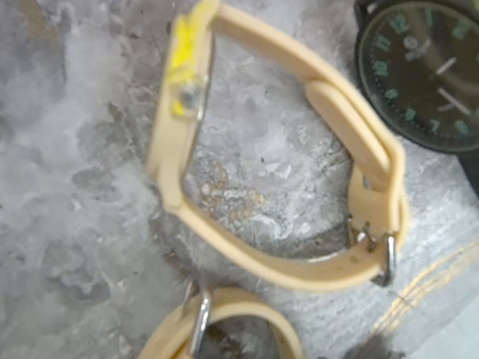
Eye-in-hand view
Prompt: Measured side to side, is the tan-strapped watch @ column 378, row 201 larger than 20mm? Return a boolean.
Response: true

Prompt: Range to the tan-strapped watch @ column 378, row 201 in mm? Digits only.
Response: 88

